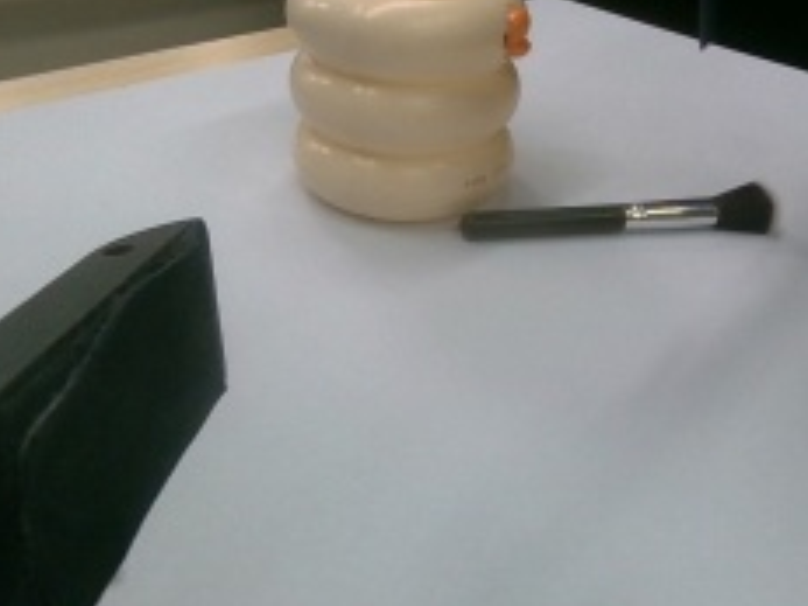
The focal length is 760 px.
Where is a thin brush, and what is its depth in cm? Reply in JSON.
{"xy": [739, 208], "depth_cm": 35.1}
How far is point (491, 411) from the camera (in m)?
0.241
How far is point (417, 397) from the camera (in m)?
0.244
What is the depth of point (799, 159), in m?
0.437
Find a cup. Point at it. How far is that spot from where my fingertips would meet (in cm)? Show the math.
Where the fingertips would meet: pixel (564, 247), depth ≈ 11.4 cm
Cup: pixel (410, 22), depth ≈ 28.9 cm
Forward = object depth − fingertip depth = 28.9 − 11.4 = 17.5 cm
Right of the fingertips ≈ -4.4 cm
Down from the fingertips ≈ -7.4 cm
Distance = √(forward² + right² + down²) = √(17.5² + (-4.4)² + (-7.4)²) = 19.5 cm
